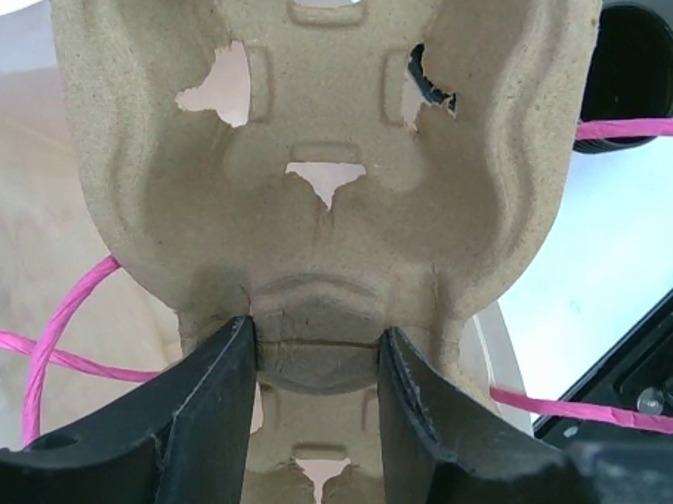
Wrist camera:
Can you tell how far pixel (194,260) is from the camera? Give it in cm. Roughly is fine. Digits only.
14
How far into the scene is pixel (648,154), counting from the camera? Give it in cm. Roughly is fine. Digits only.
52
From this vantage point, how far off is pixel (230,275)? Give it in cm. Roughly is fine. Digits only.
14
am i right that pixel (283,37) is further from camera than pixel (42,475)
Yes.
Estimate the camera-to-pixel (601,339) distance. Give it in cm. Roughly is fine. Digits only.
51
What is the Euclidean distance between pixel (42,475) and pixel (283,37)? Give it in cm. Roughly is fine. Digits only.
12
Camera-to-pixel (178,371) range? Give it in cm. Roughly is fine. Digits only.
10
